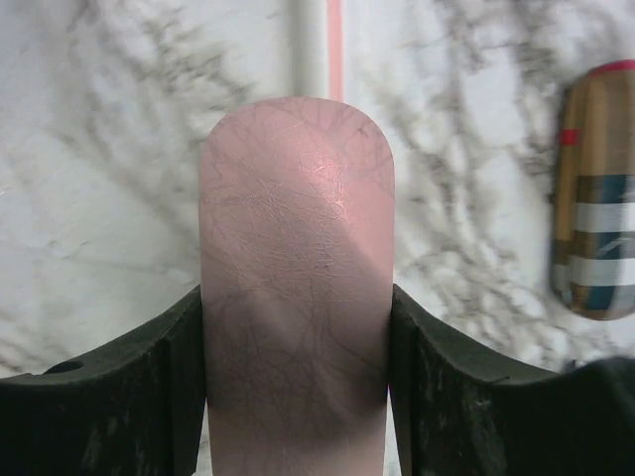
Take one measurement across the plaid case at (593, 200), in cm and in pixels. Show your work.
Real size ≈ 15.1 cm
Edges: (593, 70), (593, 318)
Size in the image = 318 − 70 = 248 px
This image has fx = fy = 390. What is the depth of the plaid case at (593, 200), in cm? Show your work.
Depth = focal length × real size / size in the image = 390 × 15.1 / 248 = 23.7 cm
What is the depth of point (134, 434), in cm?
7.2
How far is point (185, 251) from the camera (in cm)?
19.0
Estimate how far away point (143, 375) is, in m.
0.08
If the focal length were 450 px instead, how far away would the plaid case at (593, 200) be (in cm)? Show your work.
Depth = focal length × real size / size in the image = 450 × 15.1 / 248 = 27.4 cm
